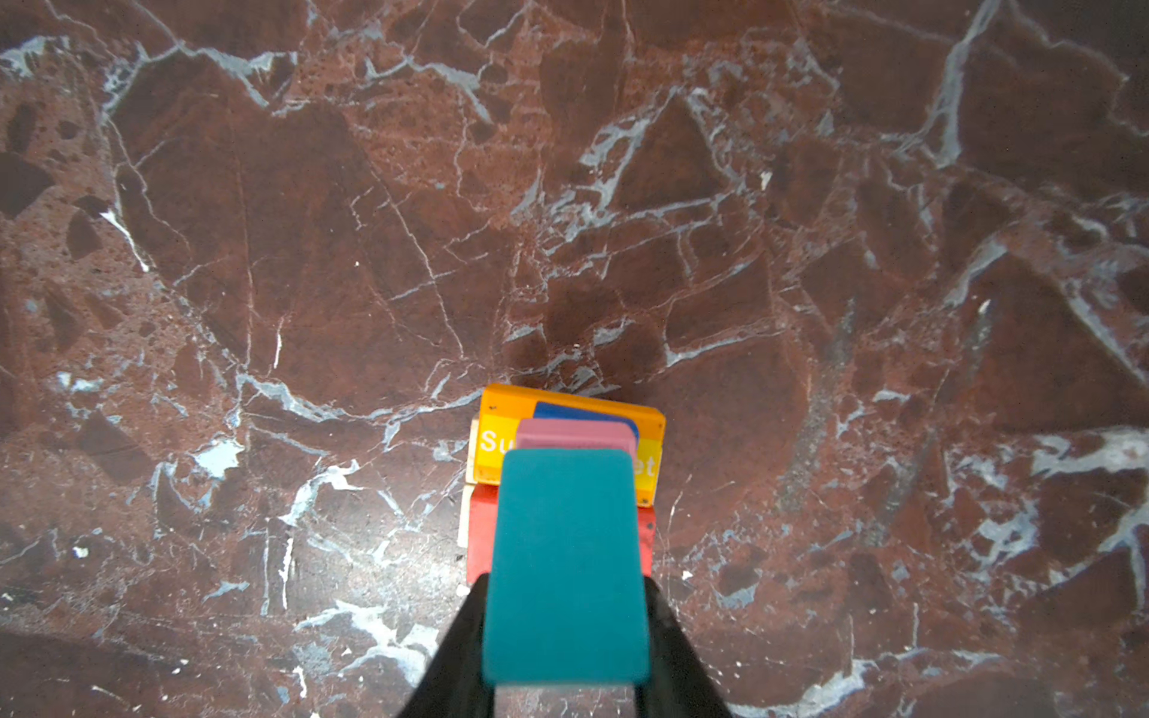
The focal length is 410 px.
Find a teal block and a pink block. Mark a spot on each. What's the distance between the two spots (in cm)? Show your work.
Teal block: at (564, 629), depth: about 7.4 cm
Pink block: at (540, 432), depth: about 10.5 cm
Gap in the image plane: about 2.9 cm
Depth gap = 10.5 - 7.4 = 3.1 cm
Straight-line distance = sqrt(gap in the image plane^2 + depth gap^2) = sqrt(2.9^2 + 3.1^2) = 4.2 cm
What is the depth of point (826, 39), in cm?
15.4
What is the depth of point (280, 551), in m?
0.180
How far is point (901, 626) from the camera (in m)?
0.180
